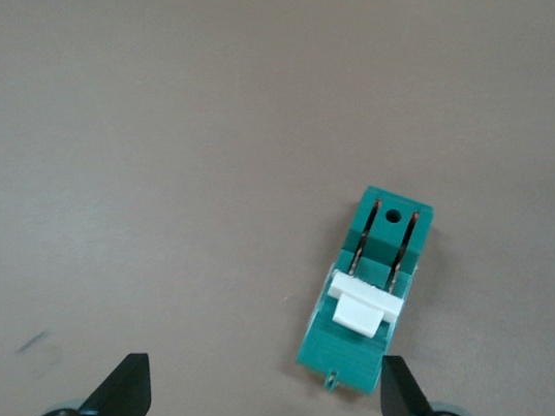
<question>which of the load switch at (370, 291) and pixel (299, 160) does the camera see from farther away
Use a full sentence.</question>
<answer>Of the load switch at (370, 291) and pixel (299, 160), the one sitting further away is pixel (299, 160).</answer>
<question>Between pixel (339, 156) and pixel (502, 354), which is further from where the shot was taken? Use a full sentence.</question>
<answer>When pixel (502, 354) and pixel (339, 156) are compared by camera distance, the farther is pixel (339, 156).</answer>
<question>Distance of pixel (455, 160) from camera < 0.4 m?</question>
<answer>Yes</answer>
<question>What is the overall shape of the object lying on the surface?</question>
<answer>Roughly rectangular and elongated</answer>
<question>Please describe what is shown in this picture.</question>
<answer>A teal plastic device with a white part and two slots lies on a plain greyish-beige surface, with the dark tips of a gripper visible at the bottom edge.</answer>
